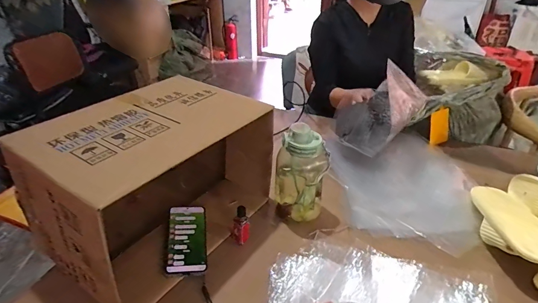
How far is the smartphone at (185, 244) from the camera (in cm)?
67.4
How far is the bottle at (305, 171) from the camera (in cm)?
73.5
